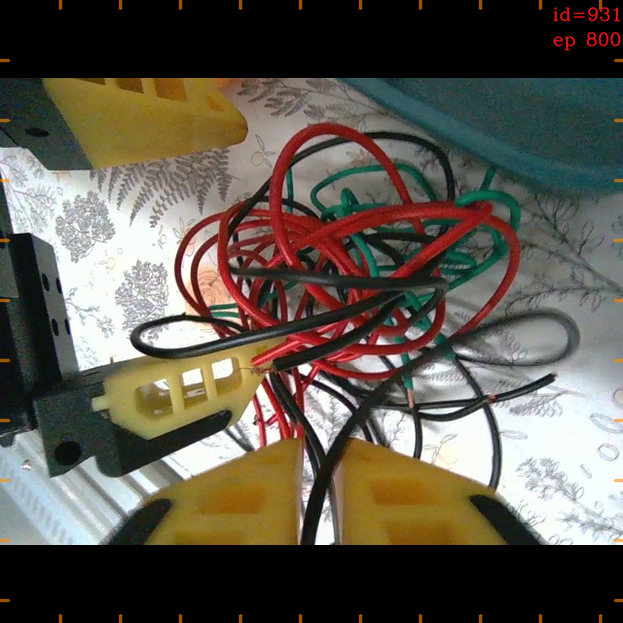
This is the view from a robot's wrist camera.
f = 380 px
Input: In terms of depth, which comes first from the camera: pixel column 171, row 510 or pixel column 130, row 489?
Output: Pixel column 171, row 510
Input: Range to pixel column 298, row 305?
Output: 202 millimeters
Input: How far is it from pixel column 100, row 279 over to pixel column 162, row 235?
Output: 73 millimeters
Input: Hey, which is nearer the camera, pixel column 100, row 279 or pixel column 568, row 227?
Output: Pixel column 568, row 227
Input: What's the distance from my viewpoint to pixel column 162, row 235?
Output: 254 millimeters
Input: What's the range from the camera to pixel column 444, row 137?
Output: 169 millimeters
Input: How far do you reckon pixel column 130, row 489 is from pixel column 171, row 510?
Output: 263 millimeters
